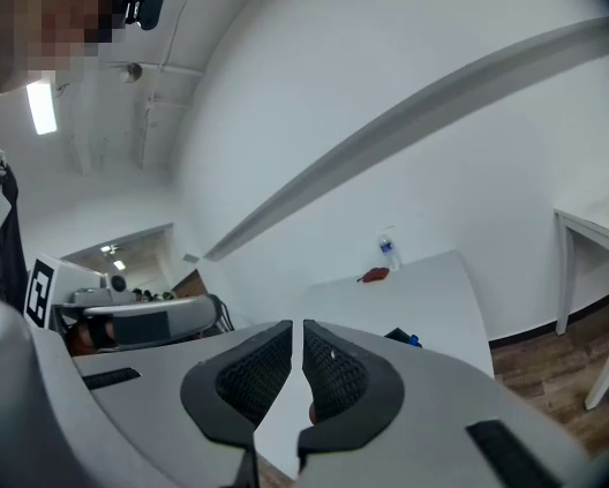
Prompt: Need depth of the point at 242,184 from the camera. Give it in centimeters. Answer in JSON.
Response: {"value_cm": 116.1}

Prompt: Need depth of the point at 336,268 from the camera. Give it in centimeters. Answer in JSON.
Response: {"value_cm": 113.4}

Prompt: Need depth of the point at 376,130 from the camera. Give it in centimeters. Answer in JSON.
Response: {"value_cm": 69.5}

